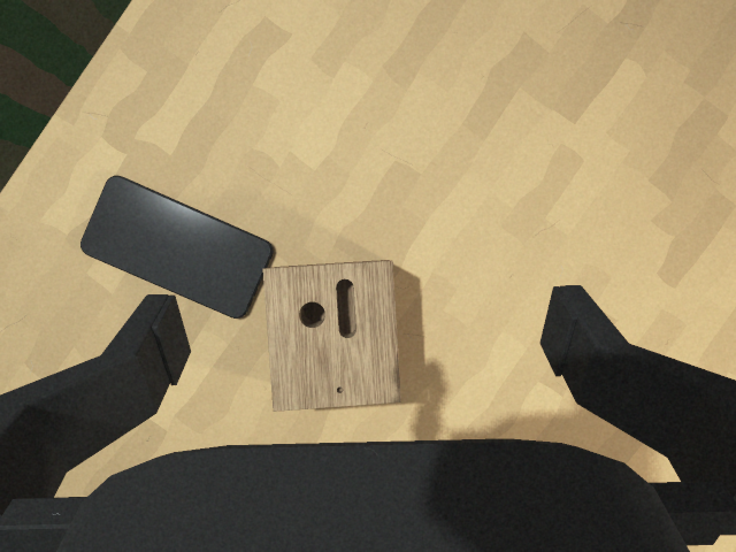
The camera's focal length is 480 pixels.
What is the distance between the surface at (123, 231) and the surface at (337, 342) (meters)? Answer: 0.206
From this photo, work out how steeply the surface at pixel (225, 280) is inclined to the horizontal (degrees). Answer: 0
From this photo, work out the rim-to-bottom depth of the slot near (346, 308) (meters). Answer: 0.021
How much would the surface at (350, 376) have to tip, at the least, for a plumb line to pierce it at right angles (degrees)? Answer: 0
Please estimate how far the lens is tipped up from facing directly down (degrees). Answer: 3
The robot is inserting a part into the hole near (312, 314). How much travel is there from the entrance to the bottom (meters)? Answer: 0.035
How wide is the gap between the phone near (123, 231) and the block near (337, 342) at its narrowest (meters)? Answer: 0.007
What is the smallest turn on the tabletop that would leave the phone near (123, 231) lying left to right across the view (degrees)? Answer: 24
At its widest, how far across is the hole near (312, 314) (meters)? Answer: 0.019
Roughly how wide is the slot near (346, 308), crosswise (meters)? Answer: 0.013
